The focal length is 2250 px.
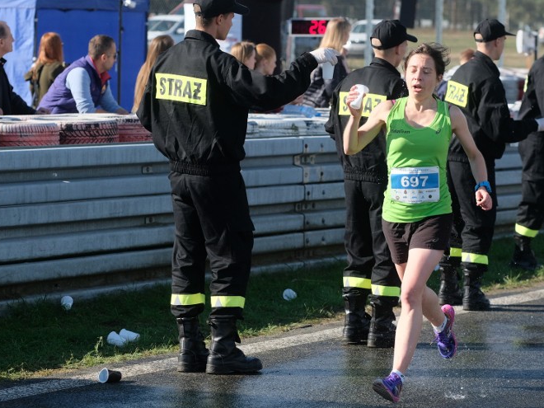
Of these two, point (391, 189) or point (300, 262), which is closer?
point (391, 189)

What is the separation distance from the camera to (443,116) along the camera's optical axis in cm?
1239

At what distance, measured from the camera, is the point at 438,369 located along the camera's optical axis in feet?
43.1

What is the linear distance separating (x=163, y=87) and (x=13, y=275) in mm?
2334

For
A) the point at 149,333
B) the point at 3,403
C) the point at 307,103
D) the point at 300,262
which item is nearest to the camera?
the point at 3,403

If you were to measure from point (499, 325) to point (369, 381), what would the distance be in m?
3.27

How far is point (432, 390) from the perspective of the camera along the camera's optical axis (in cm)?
1221

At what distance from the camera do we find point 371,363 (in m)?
13.4

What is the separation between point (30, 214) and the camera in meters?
14.9

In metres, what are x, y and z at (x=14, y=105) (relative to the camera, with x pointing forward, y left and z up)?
(20.27, 2.32, 0.89)

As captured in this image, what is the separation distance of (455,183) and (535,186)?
341 cm

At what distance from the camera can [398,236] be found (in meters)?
12.4

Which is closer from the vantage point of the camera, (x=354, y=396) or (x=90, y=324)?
(x=354, y=396)

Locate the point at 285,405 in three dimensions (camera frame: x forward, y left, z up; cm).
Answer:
(1148, -7, -103)

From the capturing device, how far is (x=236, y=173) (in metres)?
12.9

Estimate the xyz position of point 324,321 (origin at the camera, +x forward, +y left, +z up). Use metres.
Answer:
(15.88, -0.37, -0.82)

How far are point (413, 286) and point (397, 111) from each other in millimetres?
1182

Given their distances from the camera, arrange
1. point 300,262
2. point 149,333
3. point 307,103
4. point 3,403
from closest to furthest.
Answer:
point 3,403
point 149,333
point 300,262
point 307,103

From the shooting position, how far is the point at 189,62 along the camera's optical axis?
1275 centimetres

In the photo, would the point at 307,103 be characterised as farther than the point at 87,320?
Yes

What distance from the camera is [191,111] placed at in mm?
12703

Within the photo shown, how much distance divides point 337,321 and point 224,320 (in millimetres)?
3030

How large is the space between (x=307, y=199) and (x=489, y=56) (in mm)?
2345
